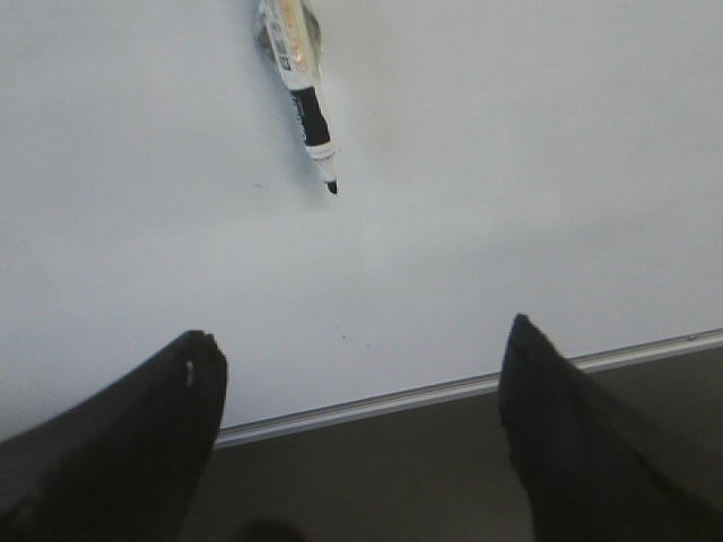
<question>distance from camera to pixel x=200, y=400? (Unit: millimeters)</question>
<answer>I'd say 102mm.</answer>
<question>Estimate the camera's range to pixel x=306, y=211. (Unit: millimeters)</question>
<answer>Looks like 304mm.</answer>
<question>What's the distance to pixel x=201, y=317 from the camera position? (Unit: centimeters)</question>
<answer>About 33cm.</answer>
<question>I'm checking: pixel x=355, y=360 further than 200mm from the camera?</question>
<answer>yep</answer>
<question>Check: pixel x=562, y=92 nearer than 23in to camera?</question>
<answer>yep</answer>
